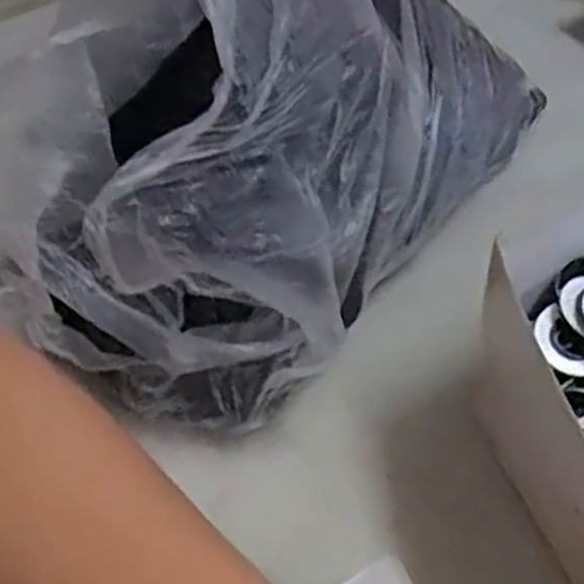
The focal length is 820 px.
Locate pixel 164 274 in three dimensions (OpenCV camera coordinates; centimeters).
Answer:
(-4.1, -0.6, 26.4)

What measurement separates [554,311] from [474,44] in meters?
0.178

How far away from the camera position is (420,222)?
0.358m

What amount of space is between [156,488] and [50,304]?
118 millimetres

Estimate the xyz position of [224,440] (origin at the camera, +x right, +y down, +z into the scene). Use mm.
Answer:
(-27, 59, 328)

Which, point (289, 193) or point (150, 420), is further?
point (150, 420)

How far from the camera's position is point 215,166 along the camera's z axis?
0.249 meters

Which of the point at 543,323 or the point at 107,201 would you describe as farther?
the point at 543,323

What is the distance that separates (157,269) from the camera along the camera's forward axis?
261mm

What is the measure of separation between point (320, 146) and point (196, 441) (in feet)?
0.421

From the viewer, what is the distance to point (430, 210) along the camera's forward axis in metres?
0.361

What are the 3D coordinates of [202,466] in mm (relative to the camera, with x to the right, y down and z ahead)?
(-35, 69, 326)

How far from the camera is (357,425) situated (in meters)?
0.337

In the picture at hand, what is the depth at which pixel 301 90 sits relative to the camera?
253 millimetres

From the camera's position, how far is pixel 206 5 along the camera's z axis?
247mm

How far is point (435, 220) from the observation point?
1.212 ft

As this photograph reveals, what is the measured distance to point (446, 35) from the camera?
382 millimetres

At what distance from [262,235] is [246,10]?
0.232ft

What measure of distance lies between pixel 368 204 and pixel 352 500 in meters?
0.113

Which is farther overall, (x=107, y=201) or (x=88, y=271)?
(x=88, y=271)

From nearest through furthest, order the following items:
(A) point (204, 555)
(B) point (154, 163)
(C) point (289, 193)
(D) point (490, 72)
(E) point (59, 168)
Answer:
(A) point (204, 555) < (B) point (154, 163) < (C) point (289, 193) < (E) point (59, 168) < (D) point (490, 72)

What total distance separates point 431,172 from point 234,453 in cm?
14.5

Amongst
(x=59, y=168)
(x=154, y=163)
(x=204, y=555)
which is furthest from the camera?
(x=59, y=168)
